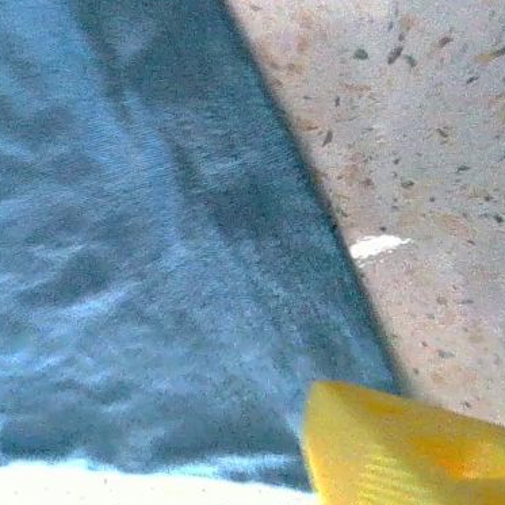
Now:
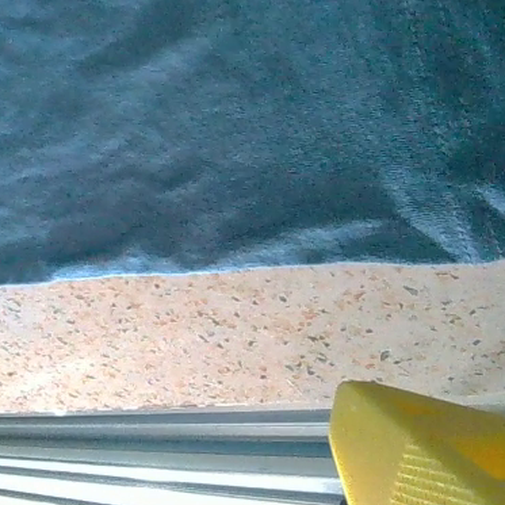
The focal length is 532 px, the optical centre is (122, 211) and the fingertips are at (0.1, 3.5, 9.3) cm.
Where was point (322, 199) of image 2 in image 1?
[238, 431]
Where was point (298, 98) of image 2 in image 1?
[203, 347]
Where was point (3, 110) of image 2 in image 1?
out of view
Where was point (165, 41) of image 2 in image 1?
[87, 289]
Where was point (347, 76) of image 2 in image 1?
[241, 336]
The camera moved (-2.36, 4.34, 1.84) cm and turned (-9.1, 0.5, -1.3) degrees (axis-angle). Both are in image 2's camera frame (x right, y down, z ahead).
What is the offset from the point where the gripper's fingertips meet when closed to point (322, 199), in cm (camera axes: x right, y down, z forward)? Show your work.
Same point in image 1: (238, 431)
Lens distortion: small
Without the rotation = (238, 431) rotated by (9.1, -0.5, 1.3) degrees = (224, 339)
Disparity in y = 339 - 199 = 140 px
Pixels from centre = 339 - 211 = 128 px
Depth = (focal length * move down - pixels from centre * move ahead) / disparity = (532 * 4.34 - 128 * 1.84) / 140 = (2308.88 - 235.52) / 140 = 2073.36 / 140 = 14.8 cm
Right of the camera = (x - centre x) * depth / focal length = (322 - 122) * 14.8 / 532 = 5.6 cm
Down from the camera = (y - centre y) * depth / focal length = (199 - 211) * 14.8 / 532 = -0.3 cm
Offset = (right, down, depth) - fingertips = (5.6, -0.3, 14.8) - (0.1, 3.5, 9.3) = (5.5, -3.8, 5.5) cm
If I closed now, would that point be between the fingertips? no
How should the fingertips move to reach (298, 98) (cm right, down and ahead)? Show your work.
Same point in image 1: (203, 347)
Lens distortion: small
Without the rotation = (203, 347) rotated by (9.1, -0.5, 1.3) degrees = (194, 261)
Disparity in y = 261 - 98 = 163 px
Pixels from centre = 261 - 211 = 50 px
Depth = (focal length * move down - pixels from centre * move ahead) / disparity = (532 * 4.34 - 50 * 1.84) / 163 = (2308.88 - 92) / 163 = 2216.88 / 163 = 13.6 cm
Right of the camera = (x - centre x) * depth / focal length = (298 - 122) * 13.6 / 532 = 4.5 cm
Down from the camera = (y - centre y) * depth / focal length = (98 - 211) * 13.6 / 532 = -2.9 cm
Offset = (right, down, depth) - fingertips = (4.5, -2.9, 13.6) - (0.1, 3.5, 9.3) = (4.4, -6.4, 4.3) cm
If I closed now, would that point be between the fingertips? no
